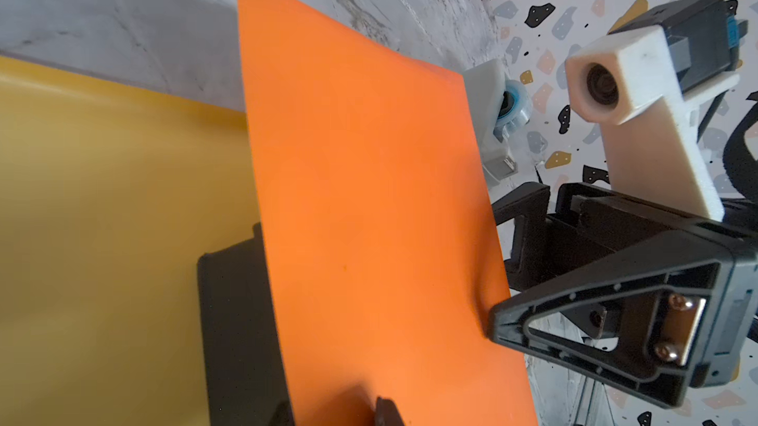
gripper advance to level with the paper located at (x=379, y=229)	31 mm
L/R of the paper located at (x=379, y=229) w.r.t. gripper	right
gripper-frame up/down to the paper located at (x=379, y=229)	up by 38 mm
